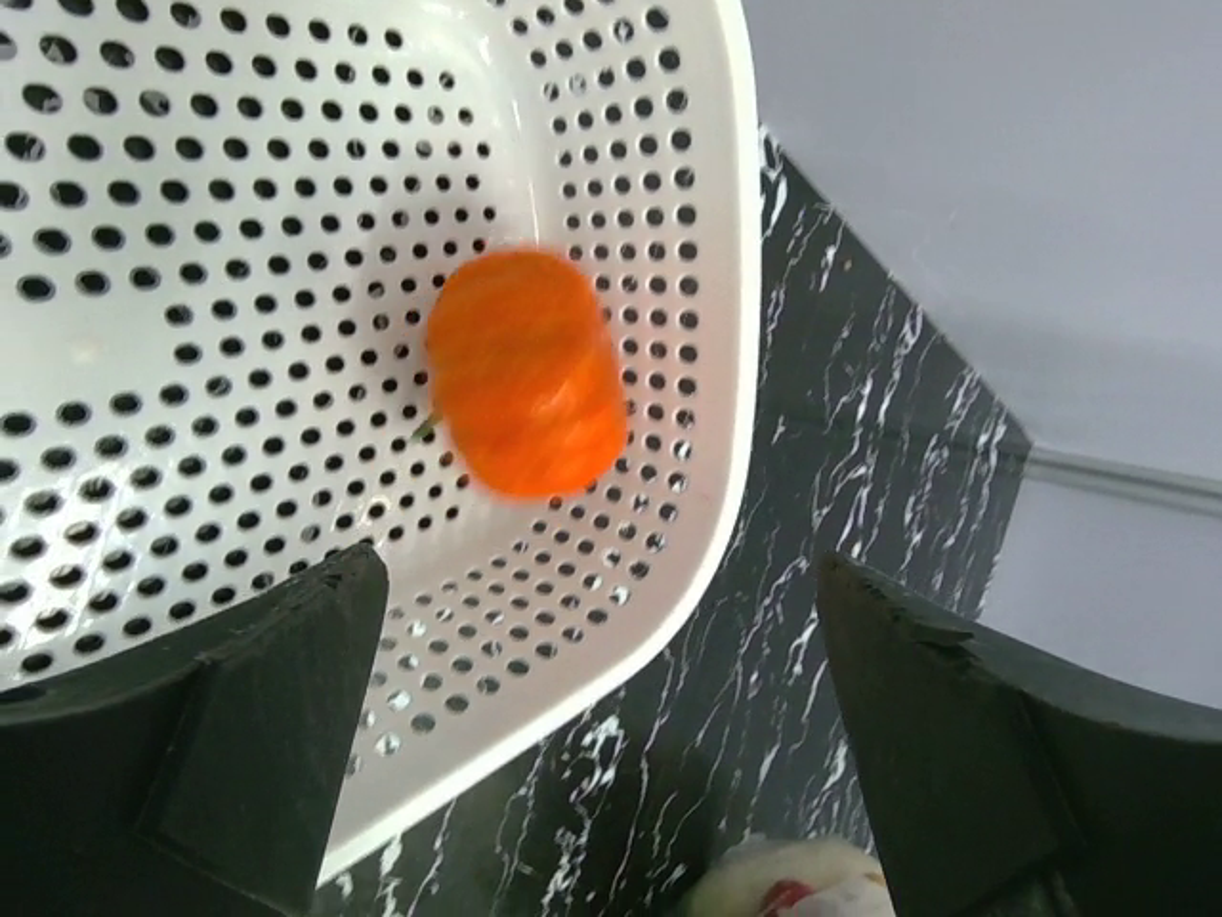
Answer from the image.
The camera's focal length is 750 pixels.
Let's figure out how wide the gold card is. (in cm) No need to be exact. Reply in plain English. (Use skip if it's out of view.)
skip
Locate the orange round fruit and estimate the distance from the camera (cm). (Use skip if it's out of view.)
(526, 373), 21cm
